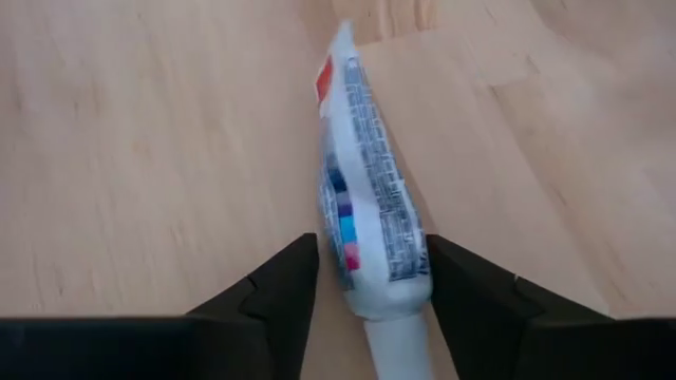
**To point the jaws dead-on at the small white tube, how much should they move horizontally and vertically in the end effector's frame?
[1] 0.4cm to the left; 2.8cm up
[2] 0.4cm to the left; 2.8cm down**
[1]

